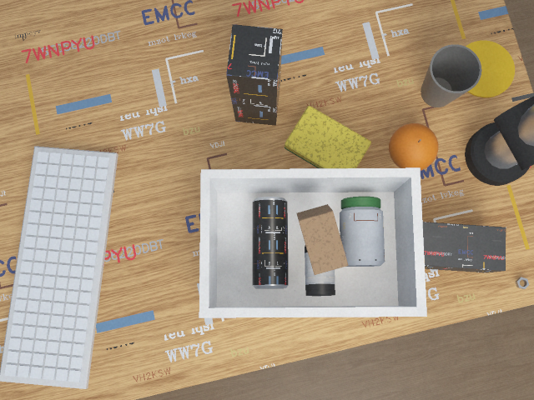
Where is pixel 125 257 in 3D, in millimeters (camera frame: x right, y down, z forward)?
(-218, 89, 923)

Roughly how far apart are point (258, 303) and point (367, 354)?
3.303 ft

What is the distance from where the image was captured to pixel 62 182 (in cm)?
92.6

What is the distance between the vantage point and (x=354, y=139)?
0.92 m

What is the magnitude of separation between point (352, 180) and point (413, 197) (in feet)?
0.28

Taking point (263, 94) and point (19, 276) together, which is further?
point (19, 276)

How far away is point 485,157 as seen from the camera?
2.983 feet

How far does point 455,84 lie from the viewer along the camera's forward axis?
3.102 ft

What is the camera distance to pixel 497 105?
95.9 centimetres

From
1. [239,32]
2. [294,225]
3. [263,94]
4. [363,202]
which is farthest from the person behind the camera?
[294,225]

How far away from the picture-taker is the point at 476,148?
2.991 feet

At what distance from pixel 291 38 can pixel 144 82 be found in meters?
0.25

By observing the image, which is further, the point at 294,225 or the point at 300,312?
the point at 294,225

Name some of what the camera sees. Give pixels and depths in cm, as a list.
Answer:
- box [322,239]: 77.8 cm
- keyboard [59,268]: 90.4 cm

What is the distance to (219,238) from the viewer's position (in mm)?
924

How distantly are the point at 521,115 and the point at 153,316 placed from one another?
23.33 inches

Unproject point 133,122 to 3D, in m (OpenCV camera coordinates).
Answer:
(-0.213, -0.125, 0.958)

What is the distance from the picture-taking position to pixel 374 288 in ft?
2.99
